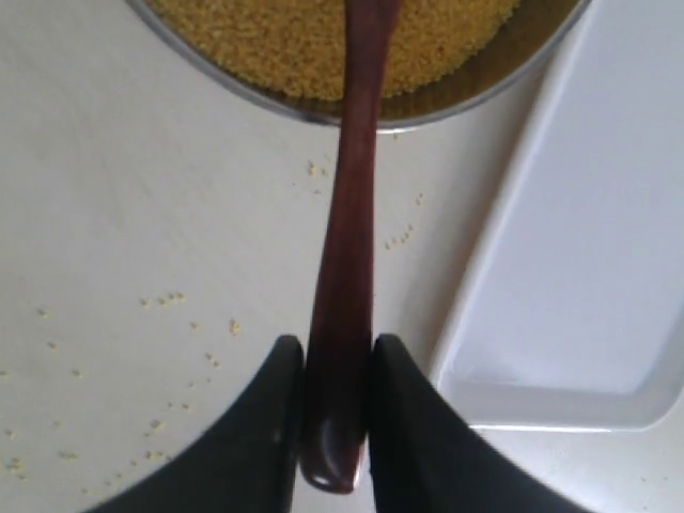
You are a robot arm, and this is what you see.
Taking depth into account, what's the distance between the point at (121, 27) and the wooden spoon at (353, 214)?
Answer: 3.8 inches.
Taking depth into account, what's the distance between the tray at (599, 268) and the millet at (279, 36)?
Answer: 8.6 inches.
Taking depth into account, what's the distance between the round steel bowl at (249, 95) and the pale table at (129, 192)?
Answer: 3.1 inches.
